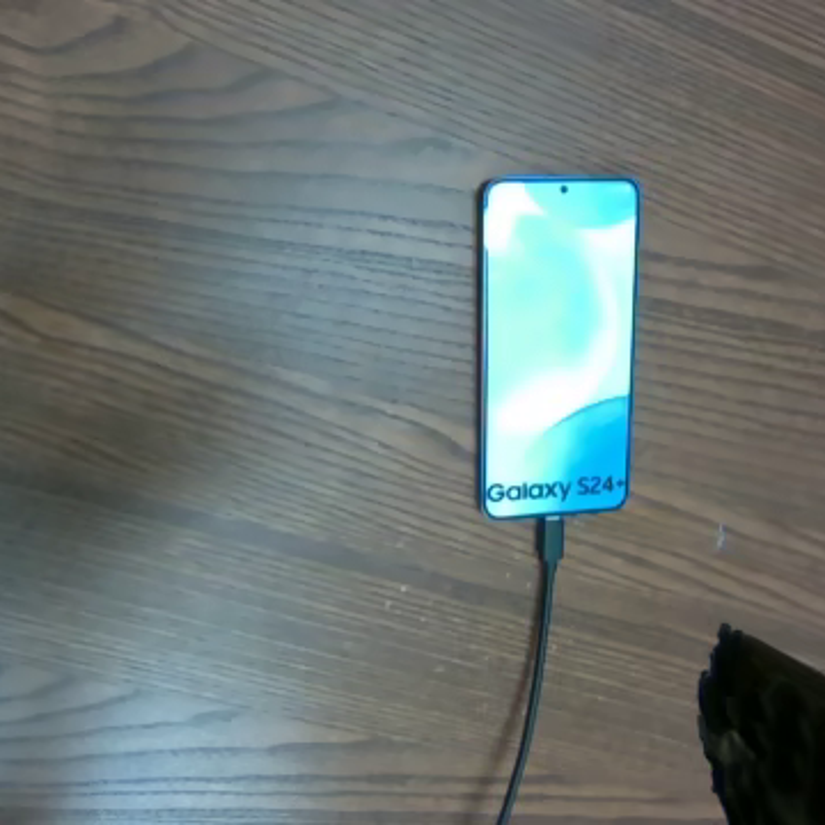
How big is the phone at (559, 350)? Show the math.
Real size: about 15.7 cm
Edge pixels: (559, 177), (559, 514)
Apparent size = 514 - 177 = 337 px
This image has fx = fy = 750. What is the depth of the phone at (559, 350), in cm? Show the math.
Distance = focal length * real size / apparent size = 750 * 15.7 / 337 = 34.9 cm
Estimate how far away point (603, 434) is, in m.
0.35
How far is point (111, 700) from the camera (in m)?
0.35
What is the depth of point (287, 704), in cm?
36.4
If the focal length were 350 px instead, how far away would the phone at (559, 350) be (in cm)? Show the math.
Distance = focal length * real size / apparent size = 350 * 15.7 / 337 = 16.3 cm
